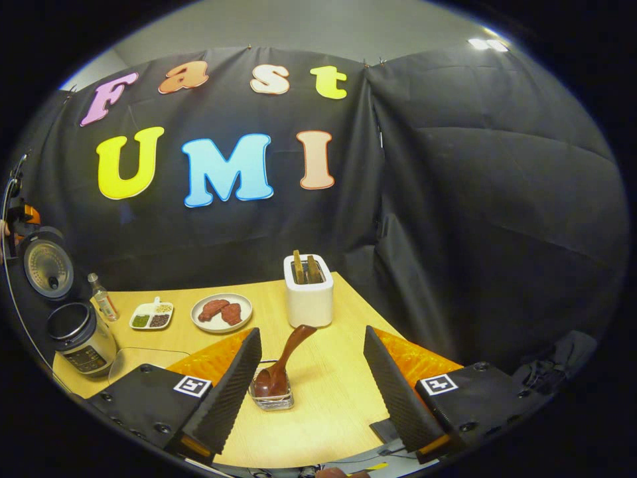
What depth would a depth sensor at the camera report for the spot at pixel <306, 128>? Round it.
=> roughly 33 inches
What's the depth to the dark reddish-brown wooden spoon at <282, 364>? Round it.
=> roughly 12 inches
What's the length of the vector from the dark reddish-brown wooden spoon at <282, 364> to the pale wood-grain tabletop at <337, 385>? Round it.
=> roughly 6 inches
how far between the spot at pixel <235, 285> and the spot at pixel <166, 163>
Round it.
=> roughly 24 inches
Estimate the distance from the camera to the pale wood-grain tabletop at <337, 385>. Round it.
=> roughly 13 inches
